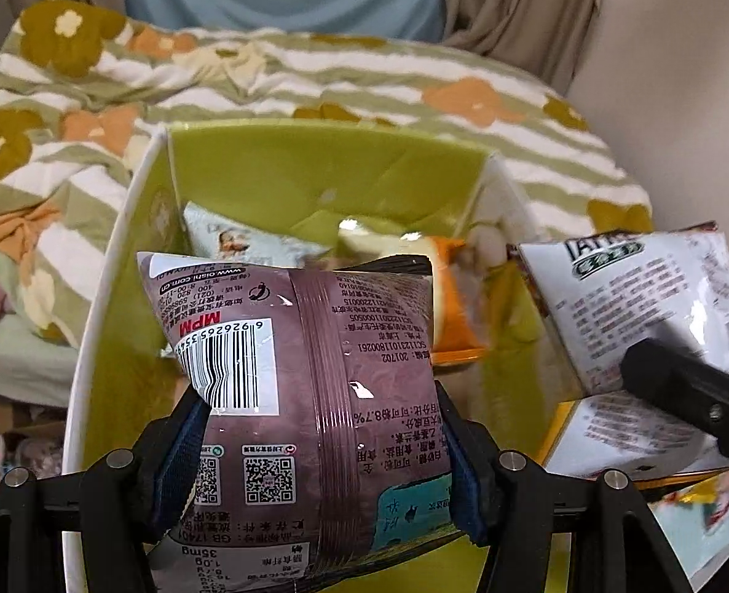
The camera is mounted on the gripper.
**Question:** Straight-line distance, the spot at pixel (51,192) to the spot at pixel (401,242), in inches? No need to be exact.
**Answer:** approx. 24 inches

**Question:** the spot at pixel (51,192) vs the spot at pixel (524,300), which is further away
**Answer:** the spot at pixel (51,192)

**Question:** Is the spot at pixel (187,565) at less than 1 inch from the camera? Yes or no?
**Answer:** no

